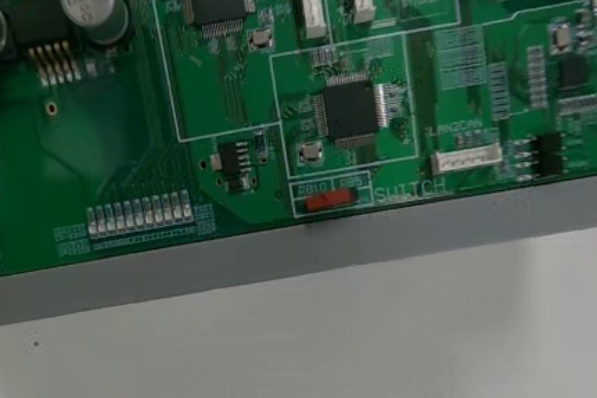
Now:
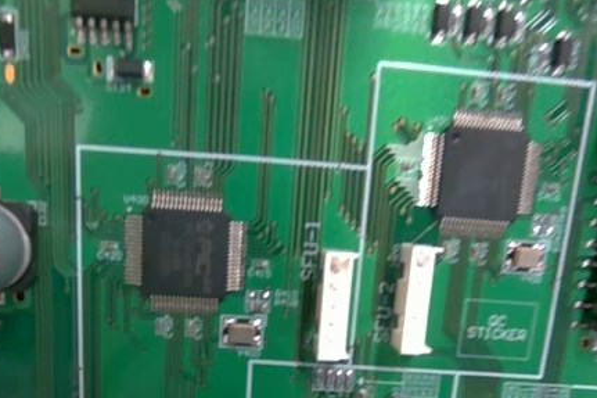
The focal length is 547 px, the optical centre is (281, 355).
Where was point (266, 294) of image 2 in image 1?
[270, 10]
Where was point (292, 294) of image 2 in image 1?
[286, 5]
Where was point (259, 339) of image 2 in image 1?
[272, 40]
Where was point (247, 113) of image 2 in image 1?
out of view
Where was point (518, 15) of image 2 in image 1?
out of view
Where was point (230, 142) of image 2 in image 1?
out of view
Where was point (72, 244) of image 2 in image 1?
[151, 7]
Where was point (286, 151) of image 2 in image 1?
out of view
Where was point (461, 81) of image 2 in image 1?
out of view
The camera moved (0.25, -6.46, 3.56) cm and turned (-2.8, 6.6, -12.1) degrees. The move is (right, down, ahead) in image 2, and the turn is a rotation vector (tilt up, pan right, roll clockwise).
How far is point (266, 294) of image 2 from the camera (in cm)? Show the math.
Match in image 1: (270, 10)
Lens distortion: small
With the camera's turn undone = (270, 10) rotated by (2.8, -6.6, 12.1) degrees = (284, -30)
Disparity in y = -30 - 294 = -324 px
Pixels from centre = -30 - 355 = -385 px
Depth = (focal length * move down - pixels from centre * move ahead) / disparity = (547 * (-6.46) - (-385) * 3.56) / (-324) = (-3533.62 - (-1370.6)) / (-324) = -2163.02 / (-324) = 6.7 cm
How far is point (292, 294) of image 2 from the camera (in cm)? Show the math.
Match in image 1: (286, 5)
Lens distortion: small
With the camera's turn undone = (286, 5) rotated by (2.8, -6.6, 12.1) degrees = (301, -30)
Disparity in y = -30 - 294 = -324 px
Pixels from centre = -30 - 355 = -385 px
Depth = (focal length * move down - pixels from centre * move ahead) / disparity = (547 * (-6.46) - (-385) * 3.56) / (-324) = (-3533.62 - (-1370.6)) / (-324) = -2163.02 / (-324) = 6.7 cm
